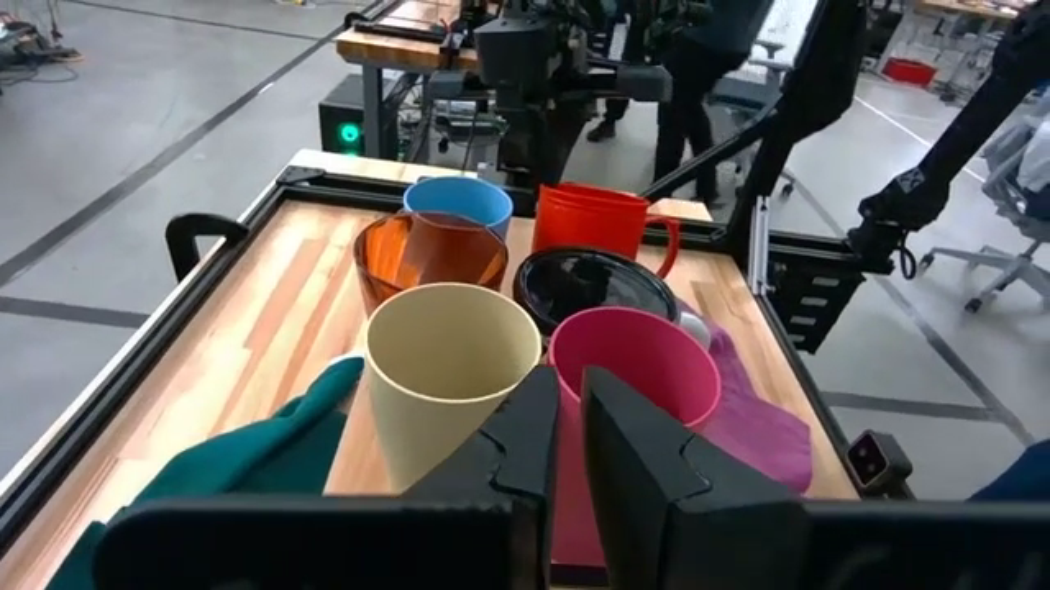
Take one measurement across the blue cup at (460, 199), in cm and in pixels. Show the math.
Actual span ≈ 7.7 cm
Edges: (412, 185), (511, 215)
Span in the image = √((511 − 412)² + (215 − 185)²) = 103 px
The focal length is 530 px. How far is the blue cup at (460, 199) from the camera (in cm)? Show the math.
Depth = focal length × actual span ÷ span in the image = 530 × 7.7 ÷ 103 = 39.6 cm
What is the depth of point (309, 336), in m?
0.597
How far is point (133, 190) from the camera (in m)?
2.324
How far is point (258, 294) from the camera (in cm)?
63.7
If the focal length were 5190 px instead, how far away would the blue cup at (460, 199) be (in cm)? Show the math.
Depth = focal length × actual span ÷ span in the image = 5190 × 7.7 ÷ 103 = 388.0 cm
